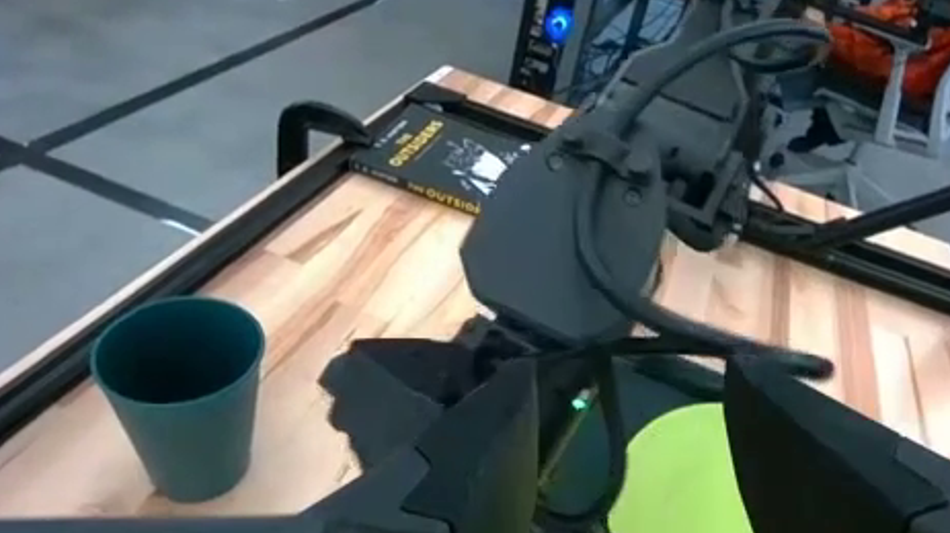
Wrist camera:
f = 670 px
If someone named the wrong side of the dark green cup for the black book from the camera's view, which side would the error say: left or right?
left

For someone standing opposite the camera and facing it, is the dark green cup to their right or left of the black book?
right

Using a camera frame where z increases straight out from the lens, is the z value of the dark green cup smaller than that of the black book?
yes

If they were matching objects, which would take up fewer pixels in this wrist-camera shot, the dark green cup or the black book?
the black book

